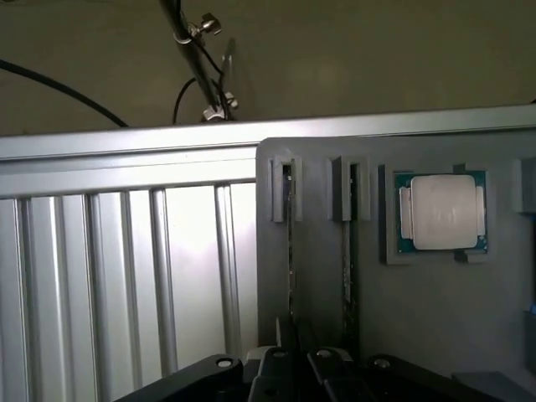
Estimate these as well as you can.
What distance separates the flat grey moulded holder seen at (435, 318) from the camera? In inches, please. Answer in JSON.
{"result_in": 7.7}
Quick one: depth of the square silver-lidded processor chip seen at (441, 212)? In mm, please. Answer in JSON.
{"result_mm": 183}
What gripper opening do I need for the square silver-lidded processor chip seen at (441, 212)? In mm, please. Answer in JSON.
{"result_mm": 52}
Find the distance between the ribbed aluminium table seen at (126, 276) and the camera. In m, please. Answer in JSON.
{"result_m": 0.201}
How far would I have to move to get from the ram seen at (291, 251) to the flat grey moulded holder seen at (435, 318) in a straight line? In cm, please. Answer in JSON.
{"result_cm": 9.7}
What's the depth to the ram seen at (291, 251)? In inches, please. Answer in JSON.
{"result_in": 7.3}
